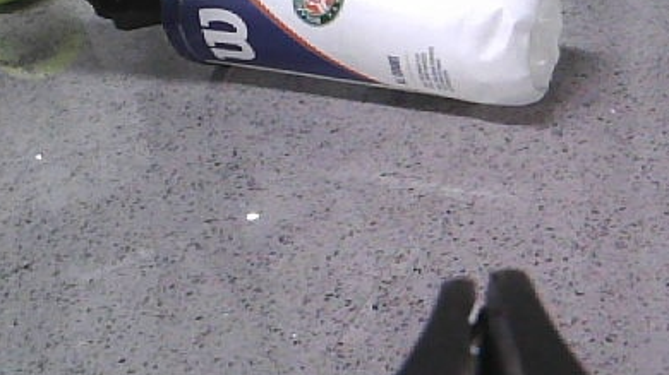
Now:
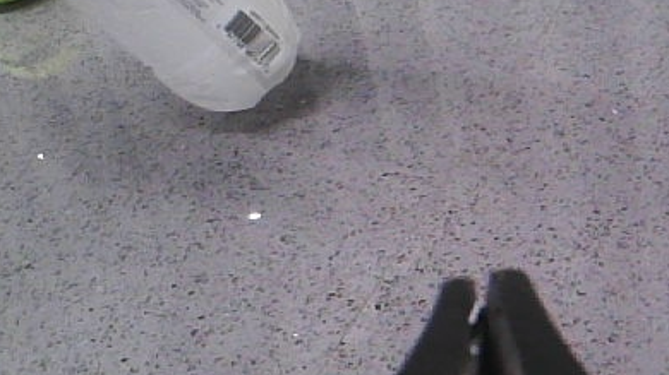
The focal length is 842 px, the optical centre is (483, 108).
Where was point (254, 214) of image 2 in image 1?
[252, 215]
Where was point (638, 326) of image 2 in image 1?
[636, 325]
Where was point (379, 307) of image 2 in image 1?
[377, 307]
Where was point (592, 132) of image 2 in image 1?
[591, 132]
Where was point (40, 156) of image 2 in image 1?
[38, 157]
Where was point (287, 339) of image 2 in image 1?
[285, 340]
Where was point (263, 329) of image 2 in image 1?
[261, 330]
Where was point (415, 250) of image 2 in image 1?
[414, 251]
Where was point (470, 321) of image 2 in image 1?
on the gripper
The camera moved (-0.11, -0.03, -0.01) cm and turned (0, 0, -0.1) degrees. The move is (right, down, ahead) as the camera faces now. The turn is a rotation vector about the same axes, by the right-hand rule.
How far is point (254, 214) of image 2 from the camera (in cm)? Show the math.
In image 1: (252, 215)
Lens distortion: small
With the camera's turn undone = (252, 215) rotated by (0, 0, 0.1) degrees = (252, 215)
Shift in x = 252 - 254 = -2 px, too small to triangulate
Depth ~ 40.4 cm
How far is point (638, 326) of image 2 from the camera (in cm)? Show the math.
In image 1: (636, 325)
Lens distortion: small
With the camera's turn undone = (636, 325) rotated by (0, 0, 0.1) degrees = (636, 325)
Shift in x = 636 - 638 = -2 px, too small to triangulate
Depth ~ 32.8 cm
